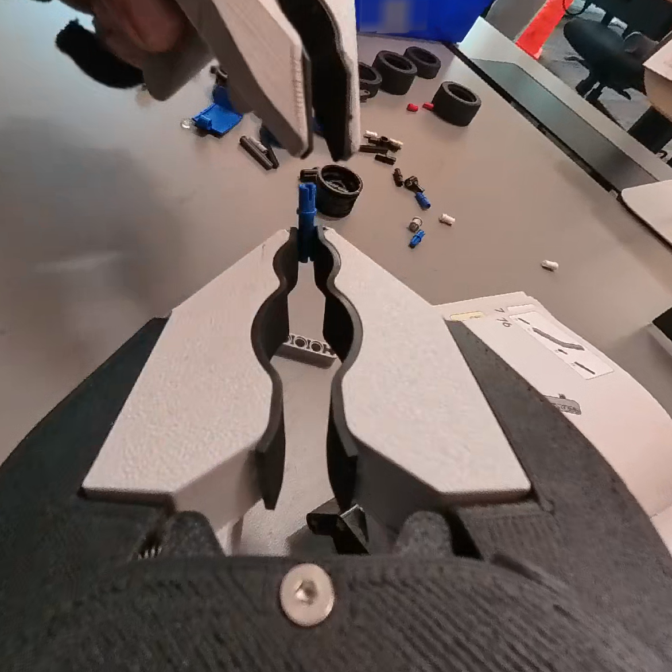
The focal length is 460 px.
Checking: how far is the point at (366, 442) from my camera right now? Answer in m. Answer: about 0.073 metres
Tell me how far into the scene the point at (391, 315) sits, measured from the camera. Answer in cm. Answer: about 9.7 centimetres
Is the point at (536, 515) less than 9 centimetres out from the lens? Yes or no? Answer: yes
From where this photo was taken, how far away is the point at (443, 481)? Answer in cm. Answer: about 6.9 centimetres
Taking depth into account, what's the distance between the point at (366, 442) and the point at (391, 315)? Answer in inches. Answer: about 1.2 inches
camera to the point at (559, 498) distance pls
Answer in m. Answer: about 0.069 metres
